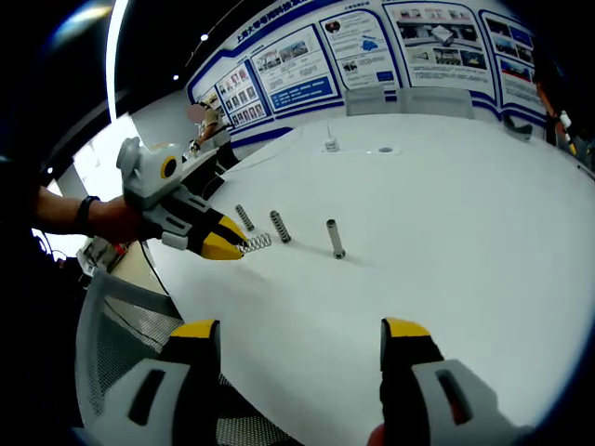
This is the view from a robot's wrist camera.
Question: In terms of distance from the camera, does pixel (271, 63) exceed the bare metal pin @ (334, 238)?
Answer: Yes

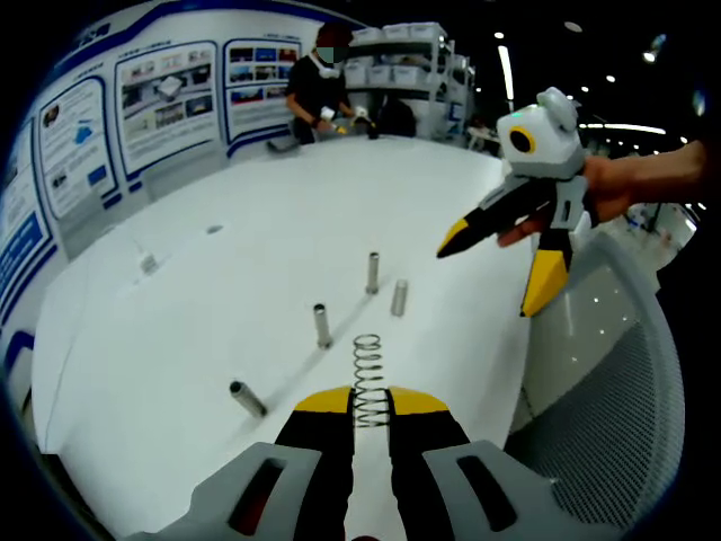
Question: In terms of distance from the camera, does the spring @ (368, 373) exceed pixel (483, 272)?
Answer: No

